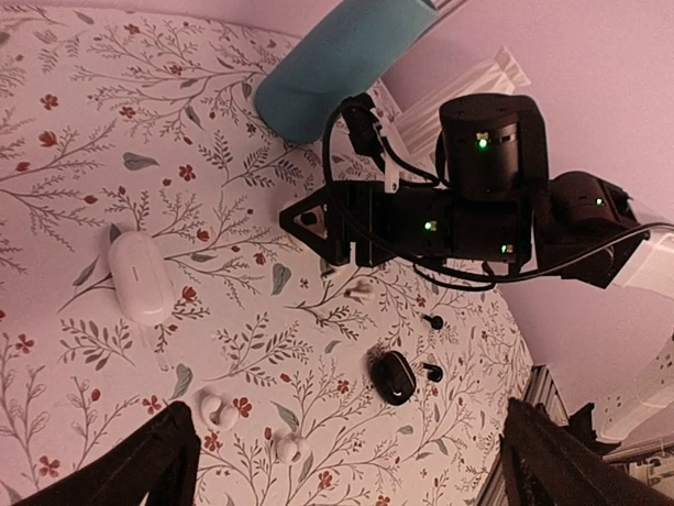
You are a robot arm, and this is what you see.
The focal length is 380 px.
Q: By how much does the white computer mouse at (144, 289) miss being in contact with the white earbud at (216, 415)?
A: Approximately 5.9cm.
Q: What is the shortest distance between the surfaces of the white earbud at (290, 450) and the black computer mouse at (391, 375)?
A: Approximately 9.6cm.
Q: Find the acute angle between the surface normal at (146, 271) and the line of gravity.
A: Approximately 2°.
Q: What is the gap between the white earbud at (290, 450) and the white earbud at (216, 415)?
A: Approximately 4.1cm.
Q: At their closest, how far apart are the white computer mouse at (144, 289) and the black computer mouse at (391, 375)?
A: Approximately 20.0cm.
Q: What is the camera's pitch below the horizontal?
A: Approximately 41°.
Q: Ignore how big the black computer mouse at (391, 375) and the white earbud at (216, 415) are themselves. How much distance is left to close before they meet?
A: Approximately 15.2cm.
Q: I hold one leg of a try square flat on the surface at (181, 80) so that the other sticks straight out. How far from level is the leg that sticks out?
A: Approximately 90°.
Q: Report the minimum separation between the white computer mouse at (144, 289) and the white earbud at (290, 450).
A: Approximately 12.3cm.
